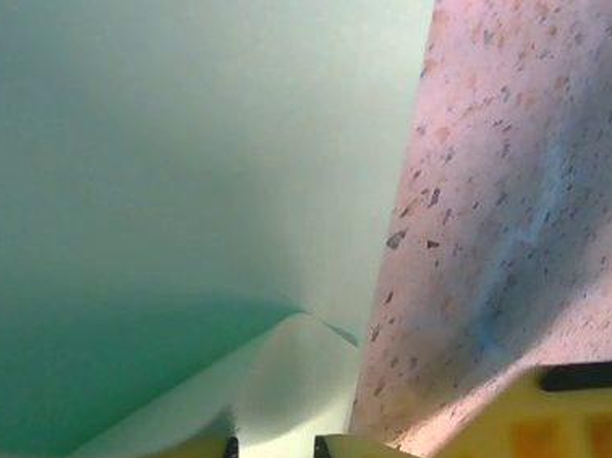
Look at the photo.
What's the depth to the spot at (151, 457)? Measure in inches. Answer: About 3.1in.
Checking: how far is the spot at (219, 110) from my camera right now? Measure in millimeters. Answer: 63mm.
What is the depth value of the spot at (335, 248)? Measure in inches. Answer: Roughly 3.4in from the viewpoint.
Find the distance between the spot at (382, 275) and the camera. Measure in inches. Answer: Looks like 4.1in.
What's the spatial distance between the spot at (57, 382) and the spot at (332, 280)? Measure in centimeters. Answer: Around 4.1cm, point to point.
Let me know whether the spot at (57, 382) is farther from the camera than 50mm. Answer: Yes
